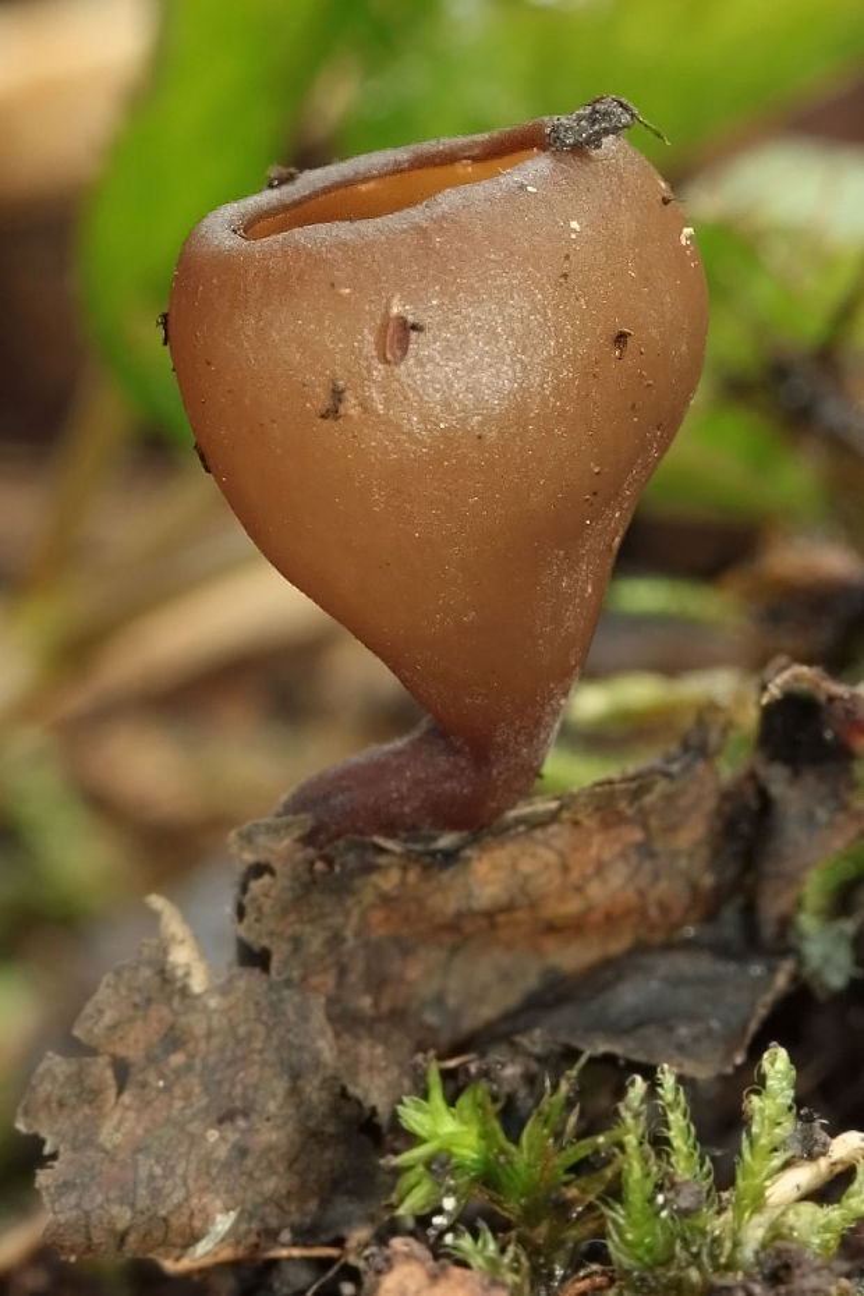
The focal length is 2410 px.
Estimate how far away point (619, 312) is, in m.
0.060
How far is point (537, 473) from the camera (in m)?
0.059
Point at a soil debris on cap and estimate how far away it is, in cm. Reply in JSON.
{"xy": [595, 124], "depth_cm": 6.1}
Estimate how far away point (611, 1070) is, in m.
0.070
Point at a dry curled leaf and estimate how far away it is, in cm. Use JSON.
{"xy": [197, 1119], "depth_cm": 6.8}
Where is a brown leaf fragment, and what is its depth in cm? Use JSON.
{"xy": [481, 909], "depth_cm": 7.2}
